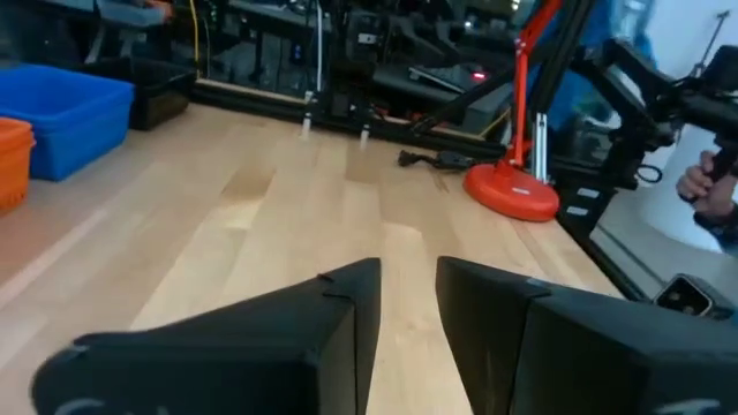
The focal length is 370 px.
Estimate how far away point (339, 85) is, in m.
0.677
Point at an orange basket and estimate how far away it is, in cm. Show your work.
Pixel: (16, 134)
Edge pixels: (17, 120), (17, 205)
Apparent size = 205 - 120 = 85 px
Real size ≈ 7.6 cm
Distance = focal length · real size / apparent size = 370 · 7.6 / 85 = 33.1 cm
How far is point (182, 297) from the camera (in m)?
0.285
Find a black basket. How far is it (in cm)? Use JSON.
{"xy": [170, 102], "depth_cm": 56.0}
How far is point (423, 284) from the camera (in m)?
0.361
